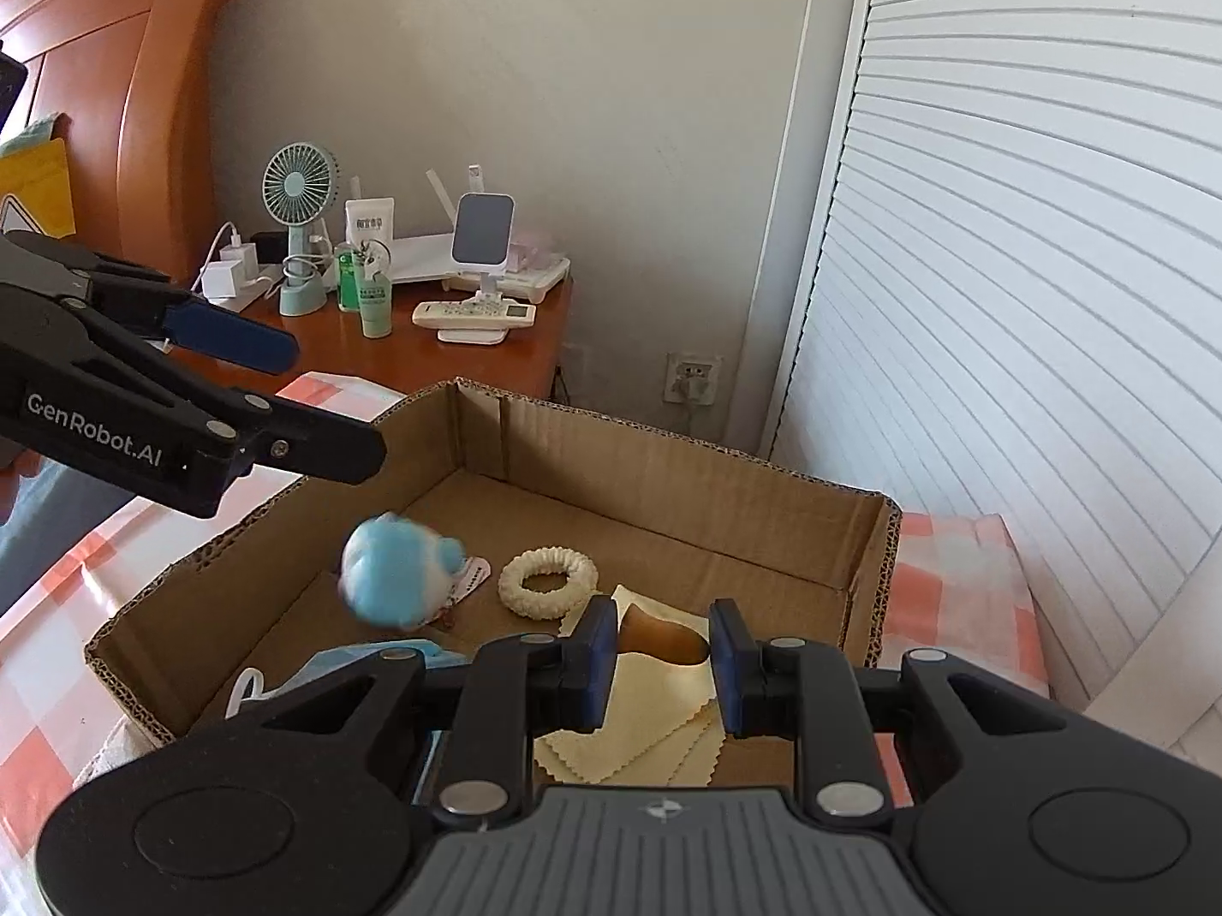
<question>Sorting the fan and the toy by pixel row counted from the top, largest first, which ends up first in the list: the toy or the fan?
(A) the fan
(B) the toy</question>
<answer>B</answer>
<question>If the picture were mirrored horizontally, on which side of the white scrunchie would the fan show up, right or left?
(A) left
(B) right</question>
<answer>B</answer>
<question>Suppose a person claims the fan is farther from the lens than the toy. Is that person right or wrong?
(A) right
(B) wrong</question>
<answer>A</answer>
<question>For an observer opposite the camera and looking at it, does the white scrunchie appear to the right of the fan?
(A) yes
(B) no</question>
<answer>B</answer>
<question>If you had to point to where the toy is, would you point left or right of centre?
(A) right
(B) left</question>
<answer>B</answer>
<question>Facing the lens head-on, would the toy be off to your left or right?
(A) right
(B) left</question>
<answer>A</answer>
